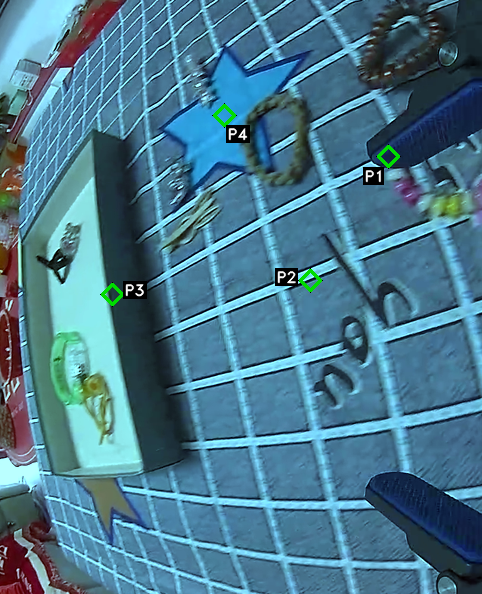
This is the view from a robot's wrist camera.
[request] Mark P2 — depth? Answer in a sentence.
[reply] The camera's distance to mark P2 comes out to 181 mm.
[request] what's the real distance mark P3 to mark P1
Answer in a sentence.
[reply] A straight line from mark P3 to mark P1 would be 201 mm long.
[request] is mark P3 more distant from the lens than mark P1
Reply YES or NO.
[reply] YES
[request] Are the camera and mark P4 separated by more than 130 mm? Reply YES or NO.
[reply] YES
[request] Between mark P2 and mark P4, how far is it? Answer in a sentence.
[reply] Measured in 3D, the distance from mark P4 to mark P2 is 134 mm.
